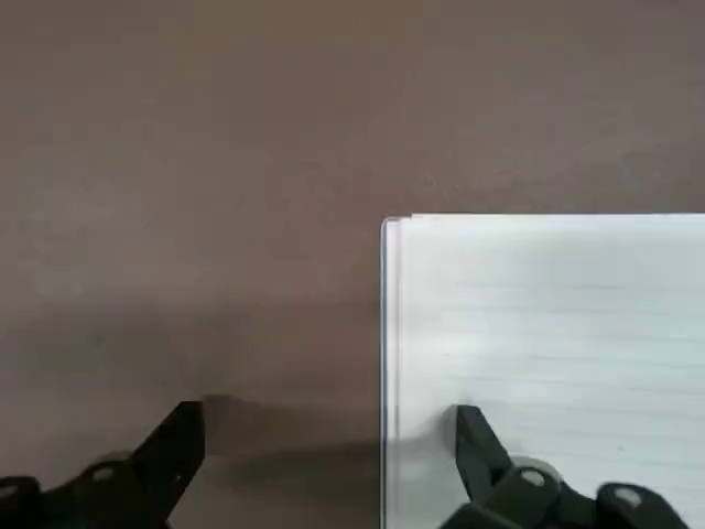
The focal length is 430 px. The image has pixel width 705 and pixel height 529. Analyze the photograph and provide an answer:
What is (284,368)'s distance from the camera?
154 mm

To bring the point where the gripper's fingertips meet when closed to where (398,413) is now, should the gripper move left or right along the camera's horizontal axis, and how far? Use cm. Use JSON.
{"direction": "right", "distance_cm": 2.4}

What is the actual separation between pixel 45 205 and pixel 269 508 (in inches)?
5.43

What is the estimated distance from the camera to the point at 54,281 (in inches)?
6.13

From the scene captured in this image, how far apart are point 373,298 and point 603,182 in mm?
90

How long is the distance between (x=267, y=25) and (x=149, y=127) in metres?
0.056

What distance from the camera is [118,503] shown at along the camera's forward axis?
80 mm

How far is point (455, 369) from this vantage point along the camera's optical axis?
0.484ft

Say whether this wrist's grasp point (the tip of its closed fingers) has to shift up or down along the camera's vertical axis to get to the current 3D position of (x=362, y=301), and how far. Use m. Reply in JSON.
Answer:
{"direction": "up", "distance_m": 0.040}

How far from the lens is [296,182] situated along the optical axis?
0.500 ft

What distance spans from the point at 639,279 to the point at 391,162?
93 mm

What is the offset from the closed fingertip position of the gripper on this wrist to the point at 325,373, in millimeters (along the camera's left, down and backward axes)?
(2, -14, 3)

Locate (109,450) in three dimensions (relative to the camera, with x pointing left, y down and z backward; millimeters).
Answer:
(90, 66, -156)

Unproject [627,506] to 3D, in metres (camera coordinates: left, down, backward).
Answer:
(-0.055, 0.047, -0.085)

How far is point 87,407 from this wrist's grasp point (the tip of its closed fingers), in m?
0.090

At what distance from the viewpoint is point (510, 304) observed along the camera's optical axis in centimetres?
14.6

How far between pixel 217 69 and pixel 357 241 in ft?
0.262

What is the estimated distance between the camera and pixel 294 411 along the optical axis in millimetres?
154

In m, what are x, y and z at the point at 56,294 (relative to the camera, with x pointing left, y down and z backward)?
(0.110, 0.009, -0.156)

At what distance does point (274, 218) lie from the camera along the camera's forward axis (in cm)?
15.3

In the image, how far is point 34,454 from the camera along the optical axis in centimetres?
15.7

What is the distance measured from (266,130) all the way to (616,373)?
0.148 meters
